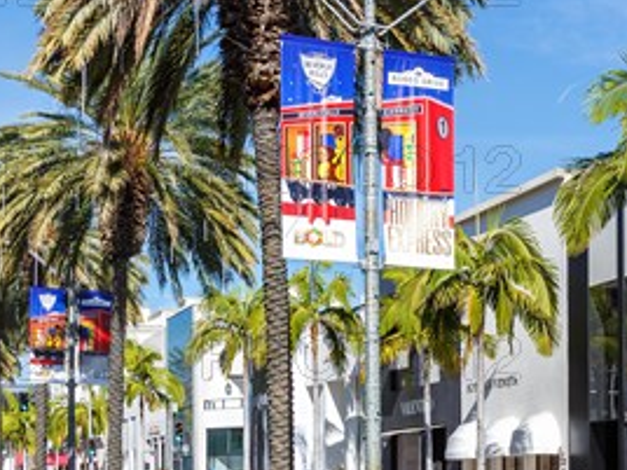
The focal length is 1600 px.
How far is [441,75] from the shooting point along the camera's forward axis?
24203mm

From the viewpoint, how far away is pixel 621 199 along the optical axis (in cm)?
3305

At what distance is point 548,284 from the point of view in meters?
45.8

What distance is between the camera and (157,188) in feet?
133

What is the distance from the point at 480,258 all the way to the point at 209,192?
8.49 meters

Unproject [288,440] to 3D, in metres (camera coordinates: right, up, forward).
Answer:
(-0.42, -3.59, 27.94)

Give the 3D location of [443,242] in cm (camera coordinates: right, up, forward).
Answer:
(194, -11, 2384)

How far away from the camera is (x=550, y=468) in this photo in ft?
166

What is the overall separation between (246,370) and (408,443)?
944 centimetres

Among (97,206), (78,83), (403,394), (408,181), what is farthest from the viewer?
(403,394)

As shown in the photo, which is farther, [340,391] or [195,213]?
[340,391]

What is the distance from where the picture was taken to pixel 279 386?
27.9m

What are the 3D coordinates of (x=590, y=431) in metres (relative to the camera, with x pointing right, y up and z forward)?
(8.29, -5.89, 47.34)

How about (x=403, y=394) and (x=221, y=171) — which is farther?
(x=403, y=394)

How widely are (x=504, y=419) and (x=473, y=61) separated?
82.0 ft

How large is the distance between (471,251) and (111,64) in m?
17.9

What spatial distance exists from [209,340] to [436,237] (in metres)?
51.6

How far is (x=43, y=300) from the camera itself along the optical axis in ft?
153

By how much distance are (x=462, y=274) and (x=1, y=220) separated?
1302cm

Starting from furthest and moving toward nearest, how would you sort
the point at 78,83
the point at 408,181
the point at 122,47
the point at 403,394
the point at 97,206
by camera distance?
the point at 403,394 > the point at 97,206 > the point at 78,83 > the point at 122,47 > the point at 408,181

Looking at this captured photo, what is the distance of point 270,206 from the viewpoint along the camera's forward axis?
94.9ft

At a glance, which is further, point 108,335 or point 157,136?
point 108,335

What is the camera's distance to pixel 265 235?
2844 centimetres
